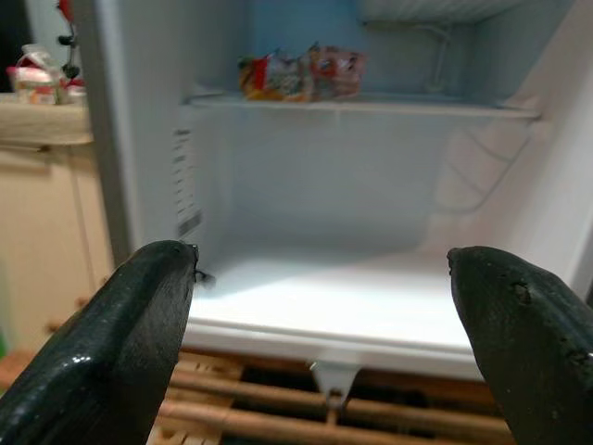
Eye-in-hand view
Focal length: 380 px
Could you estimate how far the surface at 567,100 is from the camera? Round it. 31 cm
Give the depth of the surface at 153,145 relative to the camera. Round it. 32 cm
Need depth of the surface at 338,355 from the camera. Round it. 34 cm
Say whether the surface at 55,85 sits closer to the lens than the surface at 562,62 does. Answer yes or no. no
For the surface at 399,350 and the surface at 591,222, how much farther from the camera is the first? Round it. 5 cm
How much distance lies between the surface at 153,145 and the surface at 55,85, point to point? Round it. 66 cm
